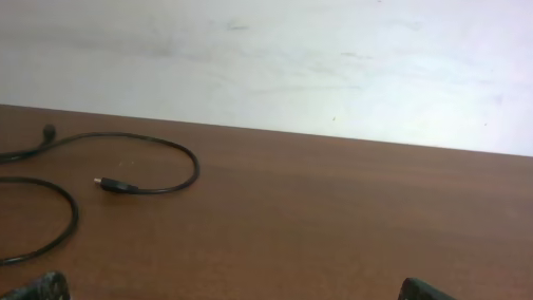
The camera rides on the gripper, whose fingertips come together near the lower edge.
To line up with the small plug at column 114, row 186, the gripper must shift left.
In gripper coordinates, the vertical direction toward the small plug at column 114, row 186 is down.
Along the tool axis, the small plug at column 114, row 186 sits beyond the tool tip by 29 cm.
